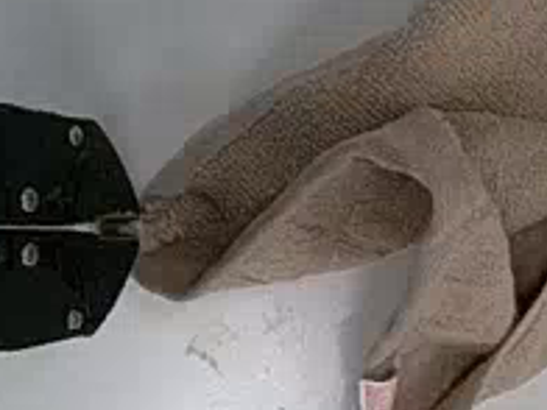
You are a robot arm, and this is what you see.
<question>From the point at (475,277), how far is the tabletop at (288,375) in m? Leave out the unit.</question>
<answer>0.091</answer>
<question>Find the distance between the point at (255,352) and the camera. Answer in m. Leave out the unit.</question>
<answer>0.240</answer>
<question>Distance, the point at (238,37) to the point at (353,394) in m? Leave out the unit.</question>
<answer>0.153</answer>
